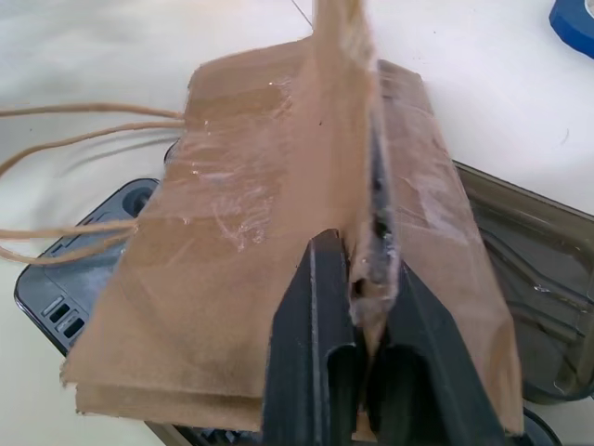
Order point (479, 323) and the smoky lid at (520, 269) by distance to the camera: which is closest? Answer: Point (479, 323).
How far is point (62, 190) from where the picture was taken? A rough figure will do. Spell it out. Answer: Eight inches.
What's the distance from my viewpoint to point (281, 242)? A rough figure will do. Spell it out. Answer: Five inches.
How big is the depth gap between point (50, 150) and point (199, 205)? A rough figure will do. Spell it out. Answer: Three inches.
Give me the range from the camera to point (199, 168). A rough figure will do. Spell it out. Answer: Six inches.
